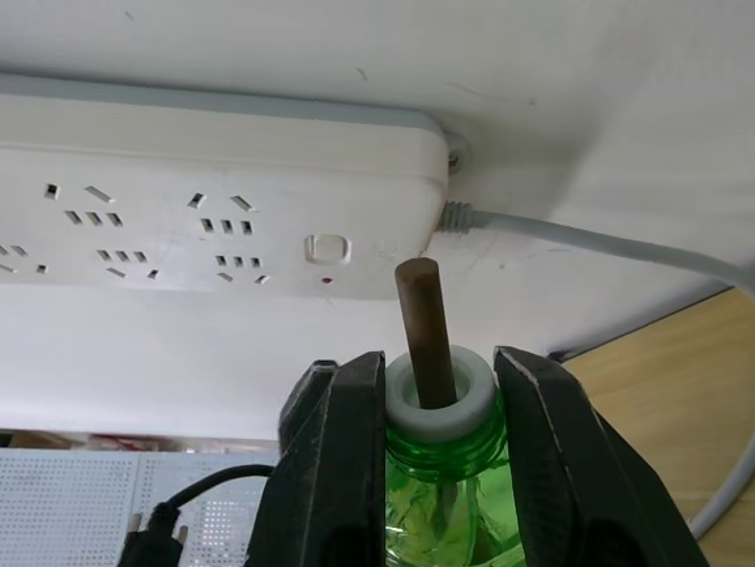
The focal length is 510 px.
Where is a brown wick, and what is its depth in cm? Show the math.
Pixel: (423, 331)
Edge pixels: (414, 259), (437, 408)
Size in the image = √((437 − 414)² + (408 − 259)²) = 151 px
Actual size ≈ 2.7 cm
Depth = focal length × actual size / size in the image = 510 × 2.7 / 151 = 9.1 cm
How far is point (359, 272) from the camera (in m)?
0.194
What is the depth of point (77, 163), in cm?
13.7
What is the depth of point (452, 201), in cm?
20.0
